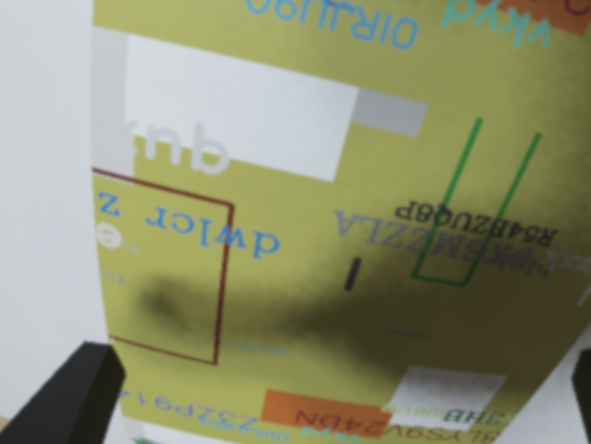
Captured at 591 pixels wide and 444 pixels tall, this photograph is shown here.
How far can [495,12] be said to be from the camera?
89mm

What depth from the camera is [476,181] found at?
11.2 cm

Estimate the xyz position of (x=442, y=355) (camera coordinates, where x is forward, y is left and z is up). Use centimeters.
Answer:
(15.2, -4.1, -3.9)

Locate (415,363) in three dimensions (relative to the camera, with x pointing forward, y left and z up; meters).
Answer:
(0.155, -0.034, -0.042)

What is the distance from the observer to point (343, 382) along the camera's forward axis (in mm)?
165

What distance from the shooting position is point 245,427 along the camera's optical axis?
191 millimetres

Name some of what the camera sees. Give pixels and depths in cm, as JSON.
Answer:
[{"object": "book", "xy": [366, 164], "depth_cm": 11.3}]

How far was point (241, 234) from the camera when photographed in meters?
0.130

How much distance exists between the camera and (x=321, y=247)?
5.10 inches

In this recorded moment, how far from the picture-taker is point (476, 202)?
0.116 meters

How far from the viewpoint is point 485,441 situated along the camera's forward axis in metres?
0.184
